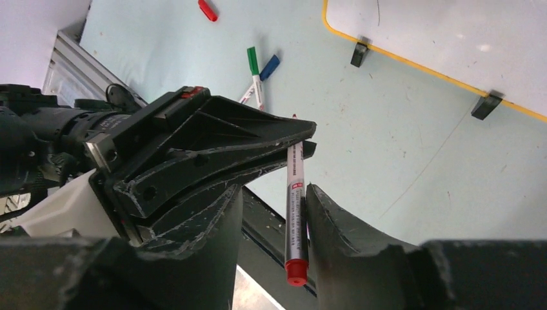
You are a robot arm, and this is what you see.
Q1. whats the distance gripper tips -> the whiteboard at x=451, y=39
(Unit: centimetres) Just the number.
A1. 25.4

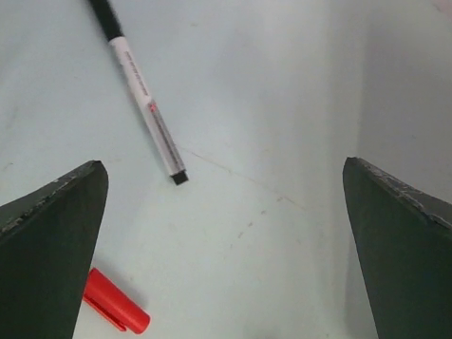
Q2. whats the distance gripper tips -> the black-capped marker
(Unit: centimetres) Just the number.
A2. 13.1

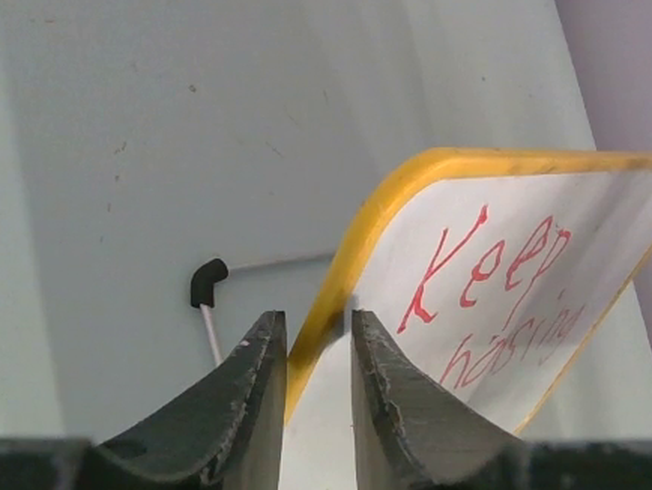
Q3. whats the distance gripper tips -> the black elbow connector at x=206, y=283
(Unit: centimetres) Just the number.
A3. 16.4

